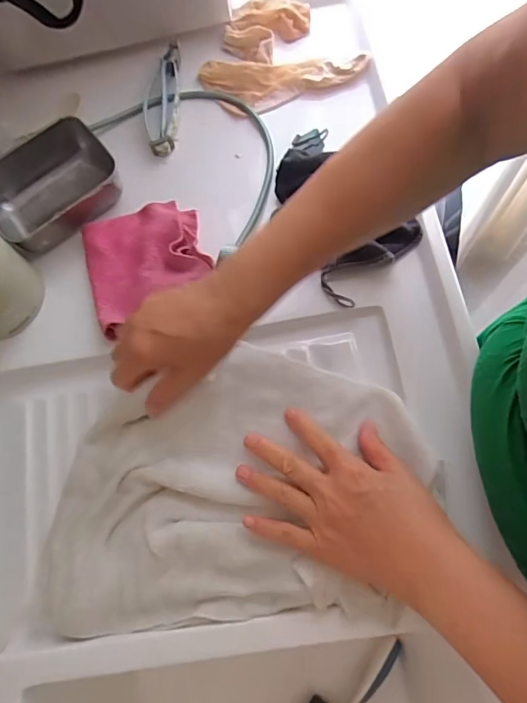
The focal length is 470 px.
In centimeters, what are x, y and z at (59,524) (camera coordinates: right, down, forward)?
(-17.9, 15.1, 41.3)

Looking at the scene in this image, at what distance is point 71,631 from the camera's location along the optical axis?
1.303 feet

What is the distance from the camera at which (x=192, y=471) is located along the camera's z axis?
0.412m

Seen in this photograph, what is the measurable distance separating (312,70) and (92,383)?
418mm

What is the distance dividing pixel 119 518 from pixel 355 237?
30.4cm

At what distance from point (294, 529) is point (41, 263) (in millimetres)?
371

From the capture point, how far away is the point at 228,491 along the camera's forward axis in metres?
0.405

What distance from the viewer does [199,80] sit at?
21.78 inches

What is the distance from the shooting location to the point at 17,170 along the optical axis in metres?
0.506

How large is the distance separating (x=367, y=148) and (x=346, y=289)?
6.09 inches

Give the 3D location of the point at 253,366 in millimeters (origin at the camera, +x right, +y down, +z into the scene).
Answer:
(-9, 14, 440)

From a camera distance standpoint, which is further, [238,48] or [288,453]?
[238,48]

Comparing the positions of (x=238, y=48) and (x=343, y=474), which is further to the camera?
(x=238, y=48)

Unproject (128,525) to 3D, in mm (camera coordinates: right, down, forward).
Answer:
(-117, 150, 406)

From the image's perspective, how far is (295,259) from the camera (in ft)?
1.132

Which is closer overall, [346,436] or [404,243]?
[346,436]

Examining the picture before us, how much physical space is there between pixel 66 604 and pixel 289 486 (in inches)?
8.43

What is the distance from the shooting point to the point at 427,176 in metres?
0.325

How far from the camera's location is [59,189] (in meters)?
0.529

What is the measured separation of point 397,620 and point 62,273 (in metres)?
0.462

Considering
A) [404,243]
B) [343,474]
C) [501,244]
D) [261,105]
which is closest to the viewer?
[343,474]

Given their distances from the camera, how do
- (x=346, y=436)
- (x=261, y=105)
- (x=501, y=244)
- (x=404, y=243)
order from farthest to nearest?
(x=501, y=244) > (x=261, y=105) > (x=404, y=243) > (x=346, y=436)

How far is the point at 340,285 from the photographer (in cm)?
44.9
